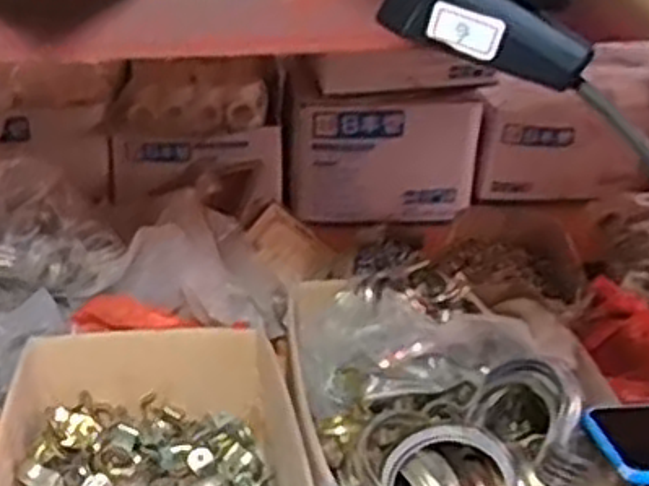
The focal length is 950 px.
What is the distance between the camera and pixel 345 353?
2.441ft

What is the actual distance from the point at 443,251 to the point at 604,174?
29.4 centimetres

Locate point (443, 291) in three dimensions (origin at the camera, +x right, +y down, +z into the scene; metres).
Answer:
(0.092, 0.041, 0.786)

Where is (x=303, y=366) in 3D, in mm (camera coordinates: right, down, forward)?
(-17, 97, 746)

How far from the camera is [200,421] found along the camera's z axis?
758 mm

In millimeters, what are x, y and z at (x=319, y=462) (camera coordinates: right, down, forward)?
(-3, 141, 606)

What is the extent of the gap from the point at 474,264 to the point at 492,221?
90 mm

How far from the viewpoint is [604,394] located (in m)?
0.71

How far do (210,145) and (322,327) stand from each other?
0.41 m

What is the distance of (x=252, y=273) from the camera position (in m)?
0.90

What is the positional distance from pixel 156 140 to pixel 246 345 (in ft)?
1.39

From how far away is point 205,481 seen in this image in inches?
25.19

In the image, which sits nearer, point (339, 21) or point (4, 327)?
point (339, 21)

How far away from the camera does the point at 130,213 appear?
91.1cm

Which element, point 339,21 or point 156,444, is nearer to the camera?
point 339,21

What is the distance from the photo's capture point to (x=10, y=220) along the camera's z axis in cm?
75.8

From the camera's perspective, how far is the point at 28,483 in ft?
2.01

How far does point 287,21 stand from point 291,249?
0.57 meters

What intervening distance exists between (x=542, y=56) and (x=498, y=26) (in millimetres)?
17

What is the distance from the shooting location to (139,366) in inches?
29.60
